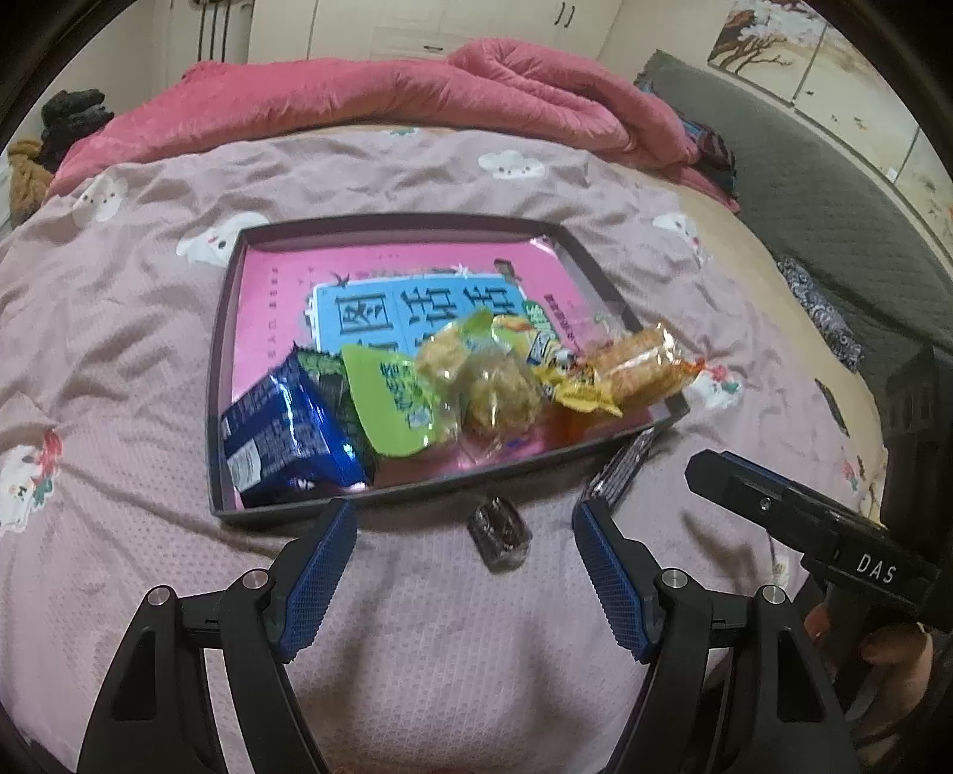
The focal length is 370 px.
Robot gripper fingers open to 0.6 inches: is the green packet near column 405, row 417 too wide to fit between them? Return JSON. -> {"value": true}
Express, in the camera's frame, the shift needed to bring the green packet near column 405, row 417 to the location of the blue packet near column 283, row 442: left/right, up/down, forward/back. Answer in inches. Count left and up and forward as positive. Return JSON. -> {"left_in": 1.9, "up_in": -0.4, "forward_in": -1.0}
